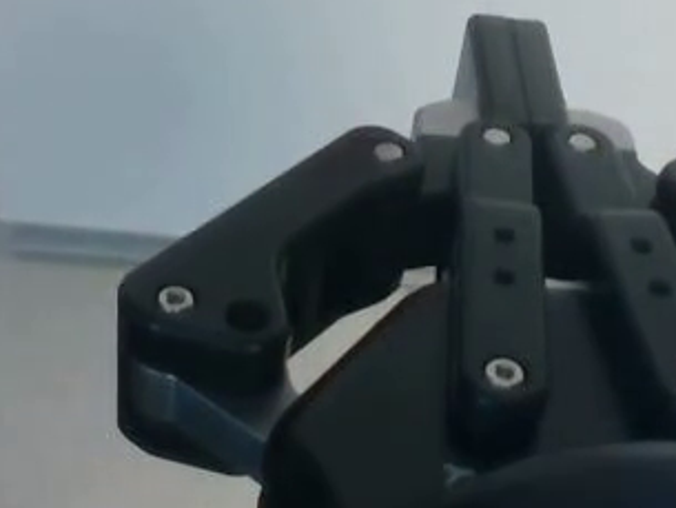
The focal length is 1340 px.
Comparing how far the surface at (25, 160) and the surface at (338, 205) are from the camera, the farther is the surface at (25, 160).
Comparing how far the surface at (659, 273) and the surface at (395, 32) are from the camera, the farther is the surface at (395, 32).
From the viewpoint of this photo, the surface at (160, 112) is 45cm away.
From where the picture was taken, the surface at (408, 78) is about 44cm away.
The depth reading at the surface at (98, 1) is 42cm.
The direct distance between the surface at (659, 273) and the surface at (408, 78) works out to 29cm.
